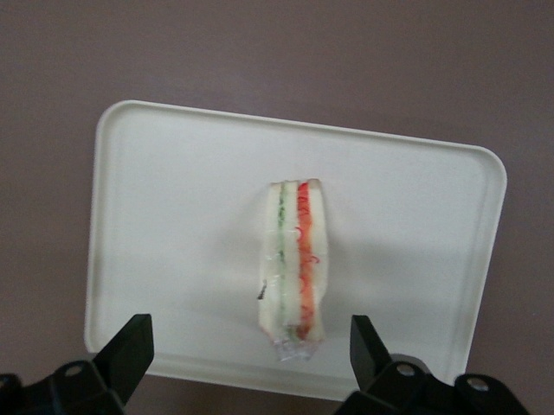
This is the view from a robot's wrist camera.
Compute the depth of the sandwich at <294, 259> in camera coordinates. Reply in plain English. The sandwich at <294, 259> is at a depth of 0.265 m.
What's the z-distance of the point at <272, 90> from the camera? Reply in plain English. By my estimate, the point at <272, 90> is 0.307 m from the camera.
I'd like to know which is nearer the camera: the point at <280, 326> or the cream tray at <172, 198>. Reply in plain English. Between the point at <280, 326> and the cream tray at <172, 198>, the lens is nearest to the point at <280, 326>.
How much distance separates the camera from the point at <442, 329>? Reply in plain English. By my estimate, the point at <442, 329> is 0.329 m from the camera.
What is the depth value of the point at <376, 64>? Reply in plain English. The range from the camera to the point at <376, 64> is 0.302 m.
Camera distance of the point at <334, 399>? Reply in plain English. In this image, the depth of the point at <334, 399> is roughly 0.343 m.
